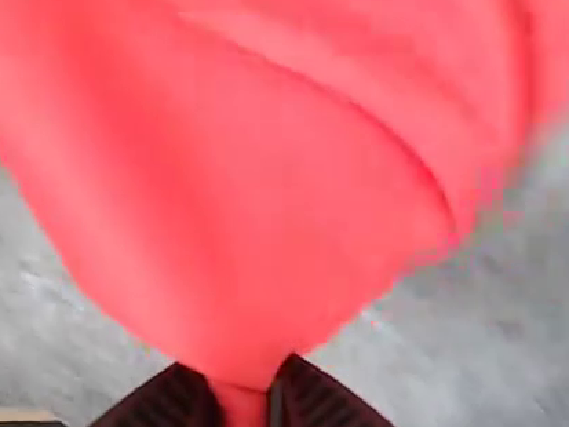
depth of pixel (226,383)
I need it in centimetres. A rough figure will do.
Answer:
Around 12 centimetres.
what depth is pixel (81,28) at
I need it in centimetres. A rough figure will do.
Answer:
It's 14 centimetres away.
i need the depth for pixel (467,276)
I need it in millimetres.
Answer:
Looks like 178 millimetres.
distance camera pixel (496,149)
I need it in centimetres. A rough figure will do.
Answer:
Roughly 15 centimetres.
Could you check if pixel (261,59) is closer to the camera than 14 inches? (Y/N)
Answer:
Y
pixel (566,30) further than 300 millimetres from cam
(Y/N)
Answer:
N
